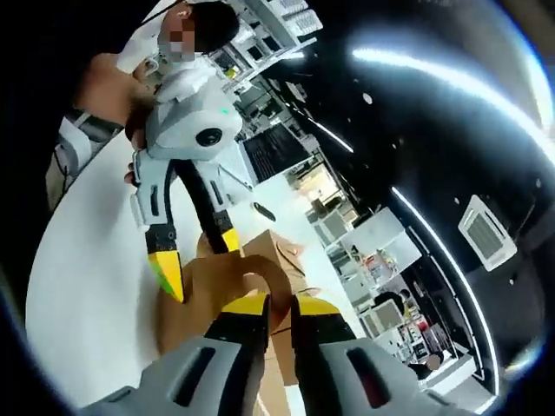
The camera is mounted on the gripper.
* **depth difference (the spot at (399, 143) farther than the spot at (171, 86)):** 94.4 inches.
* **range to the spot at (168, 313):** 5.8 inches.
* **the spot at (256, 141) vs the spot at (426, 283) farther:** The spot at (426, 283).
* **the spot at (274, 137) range from camera:** 30.8 inches.
* **the spot at (426, 283) to the spot at (399, 143) straight line:** 163.8 inches.
